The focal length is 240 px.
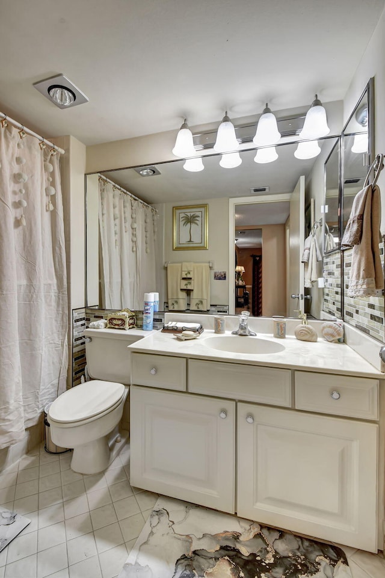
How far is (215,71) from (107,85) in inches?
22.3

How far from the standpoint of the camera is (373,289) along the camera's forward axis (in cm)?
90

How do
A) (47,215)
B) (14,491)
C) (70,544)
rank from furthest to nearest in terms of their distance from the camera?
1. (47,215)
2. (14,491)
3. (70,544)

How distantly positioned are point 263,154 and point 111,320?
1467 millimetres

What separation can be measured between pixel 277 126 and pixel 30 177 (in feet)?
5.00

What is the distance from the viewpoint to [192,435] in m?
1.12

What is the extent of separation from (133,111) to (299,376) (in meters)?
1.69

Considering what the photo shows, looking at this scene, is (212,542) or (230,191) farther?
(230,191)

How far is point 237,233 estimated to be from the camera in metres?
1.50

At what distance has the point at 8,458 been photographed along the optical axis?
1.43 m

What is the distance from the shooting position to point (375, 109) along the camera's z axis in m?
1.01

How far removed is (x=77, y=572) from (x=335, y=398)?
1.19 metres

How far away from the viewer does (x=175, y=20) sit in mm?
920

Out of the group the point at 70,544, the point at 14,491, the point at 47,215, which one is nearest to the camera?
the point at 70,544

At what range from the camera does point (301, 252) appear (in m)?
1.45

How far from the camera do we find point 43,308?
1.54 metres

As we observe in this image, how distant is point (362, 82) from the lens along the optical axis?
109 centimetres

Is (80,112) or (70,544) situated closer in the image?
(70,544)

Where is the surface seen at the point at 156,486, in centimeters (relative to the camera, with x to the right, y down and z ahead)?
(-18, 100, 120)

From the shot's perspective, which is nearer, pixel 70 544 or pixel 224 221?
pixel 70 544

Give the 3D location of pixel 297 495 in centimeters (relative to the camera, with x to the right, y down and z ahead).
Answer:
(44, 87, 100)

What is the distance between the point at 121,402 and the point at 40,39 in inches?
70.9

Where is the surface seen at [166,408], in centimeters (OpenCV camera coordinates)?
(-12, 58, 115)
